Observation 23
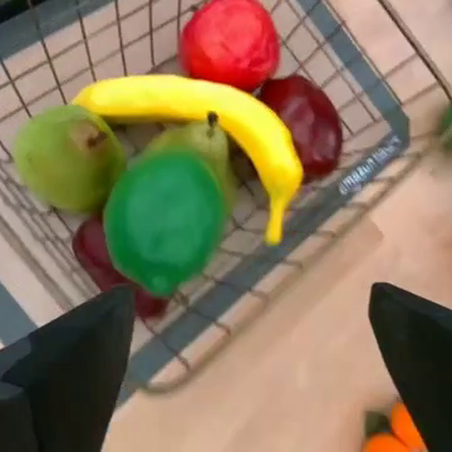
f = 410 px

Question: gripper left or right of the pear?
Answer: Right

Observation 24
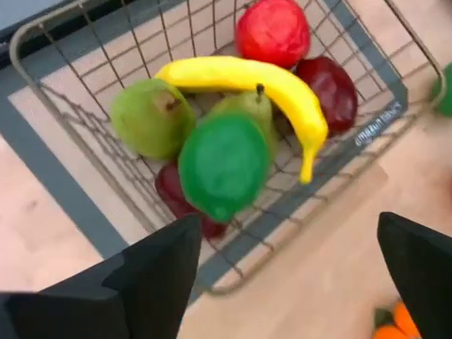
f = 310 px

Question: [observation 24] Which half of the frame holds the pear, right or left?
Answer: Left

